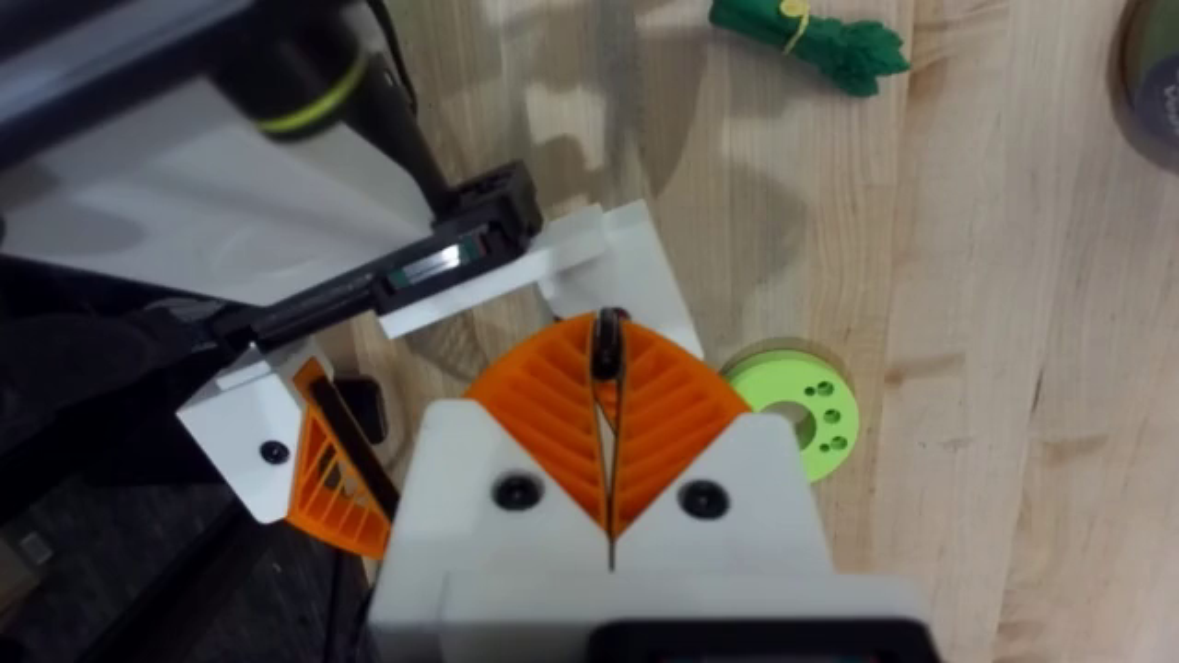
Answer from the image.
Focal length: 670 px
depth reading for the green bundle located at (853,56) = 33.0 cm
